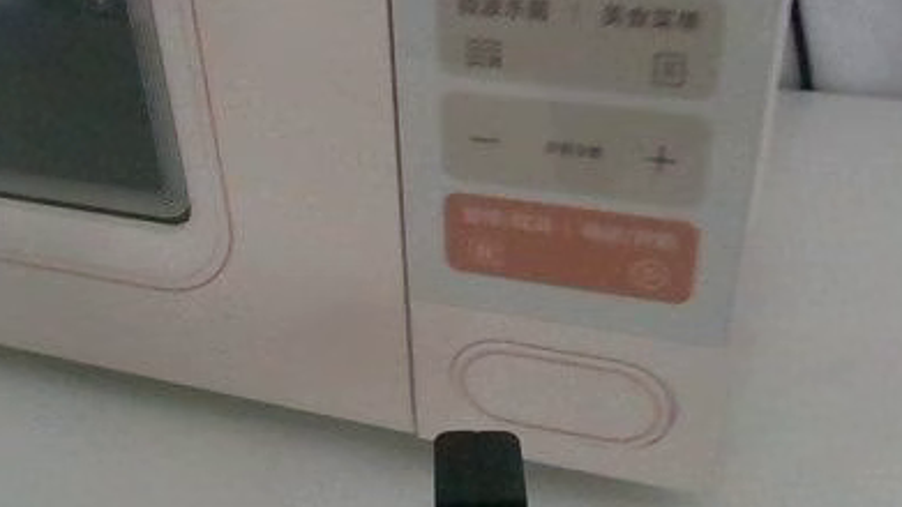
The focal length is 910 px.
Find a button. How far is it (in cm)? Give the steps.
Pixel: (547, 392)
Endpoints: (450, 375), (678, 410)
Span in the image = sqrt((678 - 450)^2 + (410 - 375)^2) = 231 px
Actual span ≈ 5.9 cm
Distance from the camera = focal length * actual span / span in the image = 910 * 5.9 / 231 = 23.2 cm
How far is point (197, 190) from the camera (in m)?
0.24
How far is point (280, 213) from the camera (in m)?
0.23
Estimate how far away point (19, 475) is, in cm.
27.4
